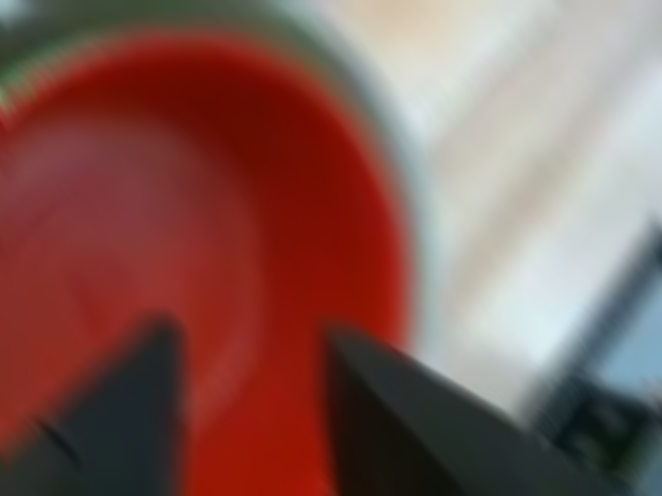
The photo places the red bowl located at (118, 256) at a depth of 20.2cm.
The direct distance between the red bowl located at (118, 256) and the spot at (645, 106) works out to 30.4cm.
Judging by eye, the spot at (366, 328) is 21.5cm from the camera.
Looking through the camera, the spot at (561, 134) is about 37.9cm away.
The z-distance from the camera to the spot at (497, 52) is 34.2cm.
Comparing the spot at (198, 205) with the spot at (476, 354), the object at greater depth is the spot at (476, 354).
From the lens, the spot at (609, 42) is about 39.4cm away.
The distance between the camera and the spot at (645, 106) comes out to 42.2cm.
